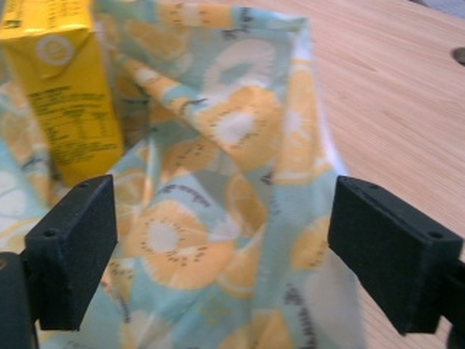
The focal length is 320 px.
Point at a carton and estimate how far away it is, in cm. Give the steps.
Position in the image: (63, 87)
Opposite edges: (27, 96), (106, 77)
Apparent size = sqrt((106 - 27)^2 + (96 - 77)^2) = 81 px
Physical size ≈ 4.3 cm
Distance from the camera = focal length * physical size / apparent size = 320 * 4.3 / 81 = 17.0 cm
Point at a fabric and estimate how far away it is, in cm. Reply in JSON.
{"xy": [215, 218], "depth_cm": 19.1}
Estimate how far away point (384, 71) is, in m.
0.311
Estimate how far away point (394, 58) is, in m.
0.327
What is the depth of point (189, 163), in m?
0.208
